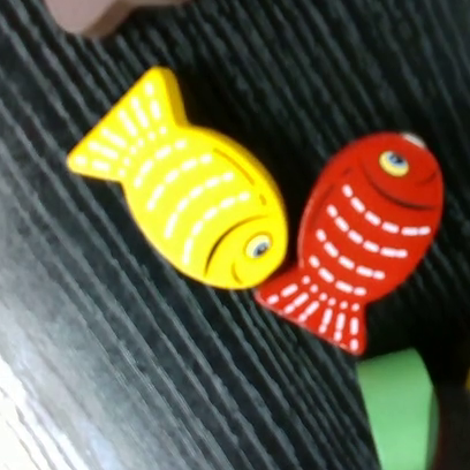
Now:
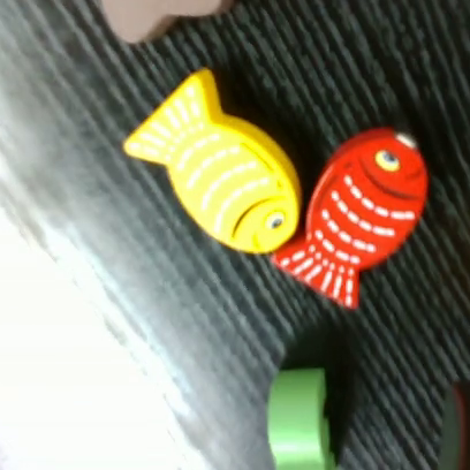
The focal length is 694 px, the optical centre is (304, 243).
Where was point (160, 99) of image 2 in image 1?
[111, 106]
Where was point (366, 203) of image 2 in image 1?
[371, 218]
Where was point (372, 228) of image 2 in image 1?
[380, 250]
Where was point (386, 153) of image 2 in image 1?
[392, 155]
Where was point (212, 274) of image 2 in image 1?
[179, 327]
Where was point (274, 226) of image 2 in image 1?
[258, 253]
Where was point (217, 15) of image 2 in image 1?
[179, 6]
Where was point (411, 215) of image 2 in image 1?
[427, 231]
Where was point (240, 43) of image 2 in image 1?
[207, 38]
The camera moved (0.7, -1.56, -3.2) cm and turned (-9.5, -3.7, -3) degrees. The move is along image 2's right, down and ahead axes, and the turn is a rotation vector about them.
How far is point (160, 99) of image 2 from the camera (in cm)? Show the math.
Match in image 1: (111, 106)
Lens distortion: small
Corrected for the turn = (111, 106) rotated by (9.5, 3.7, 3) degrees = (161, -25)
Shift in y = -25 - 99 = -124 px
Pixels from centre = -25 - 243 = -268 px
Depth = (focal length × move down - pixels from centre × move ahead) / shift = (694 × (-1.56) - (-268) × (-3.2)) / (-124) = (-1082.64 - 857.6) / (-124) = -1940.24 / (-124) = 15.6 cm
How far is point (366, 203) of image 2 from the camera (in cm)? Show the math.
Match in image 1: (371, 218)
Lens distortion: small
Corrected for the turn = (371, 218) rotated by (9.5, 3.7, 3) degrees = (423, 105)
Shift in y = 105 - 203 = -98 px
Pixels from centre = 105 - 243 = -138 px
Depth = (focal length × move down - pixels from centre × move ahead) / shift = (694 × (-1.56) - (-138) × (-3.2)) / (-98) = (-1082.64 - 441.6) / (-98) = -1524.24 / (-98) = 15.6 cm
